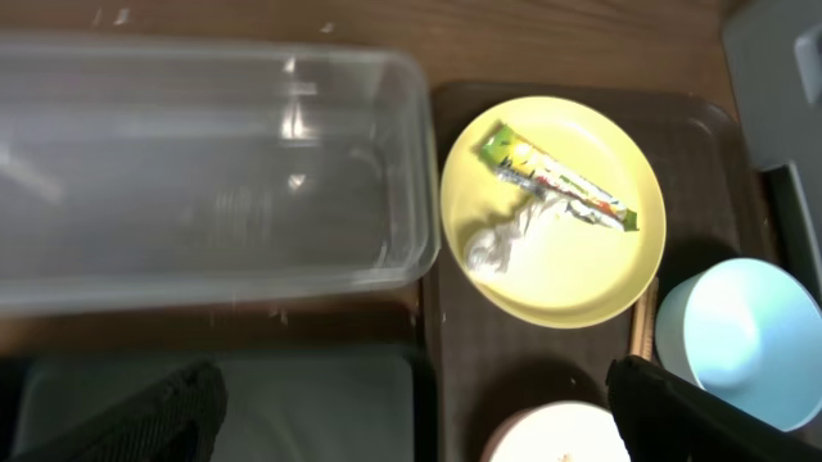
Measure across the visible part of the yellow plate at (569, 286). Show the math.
True span ≈ 18.2 cm
Edge pixels: (552, 98), (552, 326)
Apparent span = 326 - 98 = 228 px
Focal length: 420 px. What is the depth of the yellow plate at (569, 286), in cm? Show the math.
Depth = focal length × true span / apparent span = 420 × 18.2 / 228 = 33.5 cm
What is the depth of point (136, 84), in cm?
26.5
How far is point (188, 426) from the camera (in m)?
0.081
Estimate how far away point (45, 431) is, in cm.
25.6
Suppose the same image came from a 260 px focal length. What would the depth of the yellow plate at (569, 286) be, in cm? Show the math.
Depth = focal length × true span / apparent span = 260 × 18.2 / 228 = 20.8 cm
